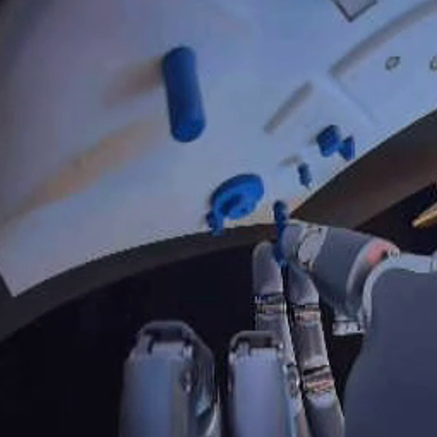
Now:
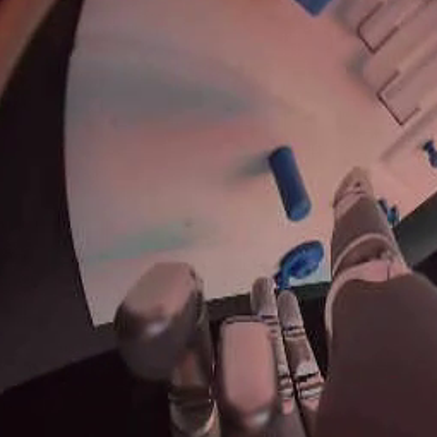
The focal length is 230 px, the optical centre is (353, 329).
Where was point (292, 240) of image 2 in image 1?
[221, 174]
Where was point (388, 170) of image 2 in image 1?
[339, 88]
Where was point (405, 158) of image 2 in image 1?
[362, 75]
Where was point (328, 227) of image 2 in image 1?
[266, 158]
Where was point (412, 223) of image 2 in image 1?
[374, 163]
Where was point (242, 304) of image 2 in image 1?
[174, 249]
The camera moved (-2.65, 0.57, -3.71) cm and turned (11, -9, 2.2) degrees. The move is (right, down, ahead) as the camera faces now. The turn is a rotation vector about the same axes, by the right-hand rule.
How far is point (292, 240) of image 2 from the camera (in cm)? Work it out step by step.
Same point in image 1: (221, 174)
Lens distortion: too large to triangulate
Depth by eye ≈ 24.9 cm
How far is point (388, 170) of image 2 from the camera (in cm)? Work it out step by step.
Same point in image 1: (339, 88)
Lens distortion: too large to triangulate
Depth by eye ≈ 21.0 cm
